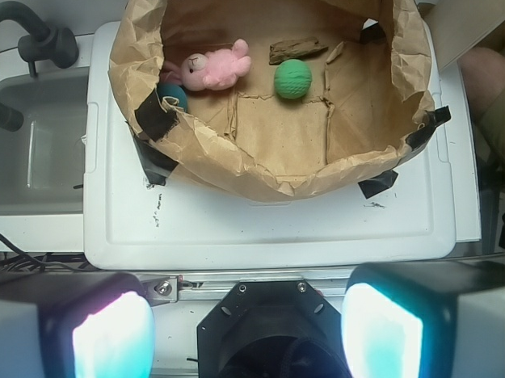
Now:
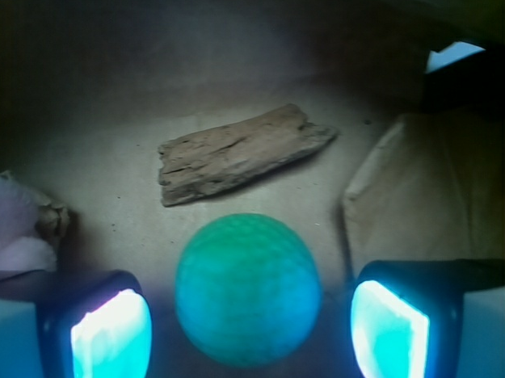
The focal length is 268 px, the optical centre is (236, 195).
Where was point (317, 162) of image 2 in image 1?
[320, 56]
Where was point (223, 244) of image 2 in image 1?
[291, 62]
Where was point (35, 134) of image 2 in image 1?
[230, 36]
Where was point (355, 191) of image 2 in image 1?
[328, 60]
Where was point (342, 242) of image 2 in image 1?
[324, 81]
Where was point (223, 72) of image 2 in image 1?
[293, 23]
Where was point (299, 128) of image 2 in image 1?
[315, 43]
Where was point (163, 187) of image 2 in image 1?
[271, 57]
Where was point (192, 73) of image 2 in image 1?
[283, 22]
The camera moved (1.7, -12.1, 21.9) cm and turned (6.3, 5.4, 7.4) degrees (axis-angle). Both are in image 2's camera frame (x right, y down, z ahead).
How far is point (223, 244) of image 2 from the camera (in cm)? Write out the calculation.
In image 1: (291, 62)
Lens distortion: small
Corrected for the turn = (291, 62) rotated by (-6.3, -5.4, -7.4) degrees = (249, 94)
Disparity in y = 94 - 244 = -150 px
Pixels from centre = 94 - 195 = -101 px
Depth = (focal length · move down - pixels from centre · move ahead) / disparity = (268 · (-12.1) - (-101) · 21.9) / (-150) = (-3242.8 - (-2211.9)) / (-150) = -1030.9 / (-150) = 6.9 cm
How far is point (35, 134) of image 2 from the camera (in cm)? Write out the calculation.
In image 1: (230, 36)
Lens distortion: too large to triangulate
Depth ≈ 9.3 cm
